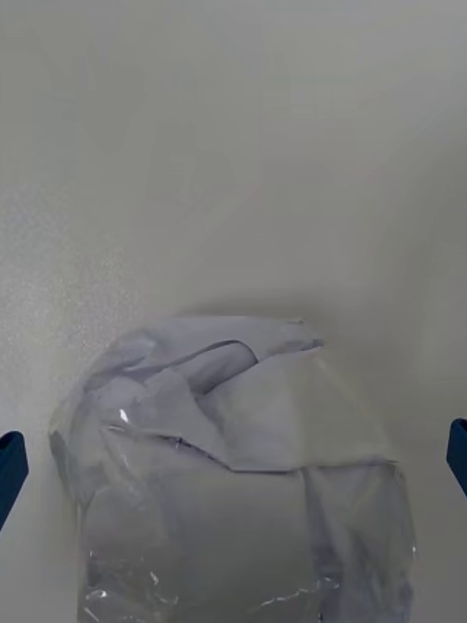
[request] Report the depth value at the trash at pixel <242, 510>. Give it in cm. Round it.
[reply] Roughly 10 centimetres
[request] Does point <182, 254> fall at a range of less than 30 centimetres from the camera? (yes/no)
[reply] Yes
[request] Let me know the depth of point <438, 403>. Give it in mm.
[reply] Roughly 162 millimetres
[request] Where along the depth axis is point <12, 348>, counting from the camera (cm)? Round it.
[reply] Roughly 16 centimetres
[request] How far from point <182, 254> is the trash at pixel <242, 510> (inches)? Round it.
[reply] Roughly 3 inches
